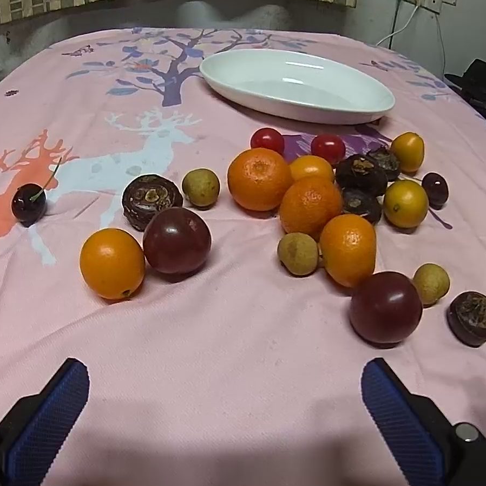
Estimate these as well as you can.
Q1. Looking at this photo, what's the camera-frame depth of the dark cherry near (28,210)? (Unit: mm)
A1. 211

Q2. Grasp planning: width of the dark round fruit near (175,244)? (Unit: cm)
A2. 3.8

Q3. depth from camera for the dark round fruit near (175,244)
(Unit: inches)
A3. 7.0

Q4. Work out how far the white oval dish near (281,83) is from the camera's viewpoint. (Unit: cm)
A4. 41.1

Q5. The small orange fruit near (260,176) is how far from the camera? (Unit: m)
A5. 0.216

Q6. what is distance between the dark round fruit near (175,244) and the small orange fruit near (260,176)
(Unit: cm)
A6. 8.0

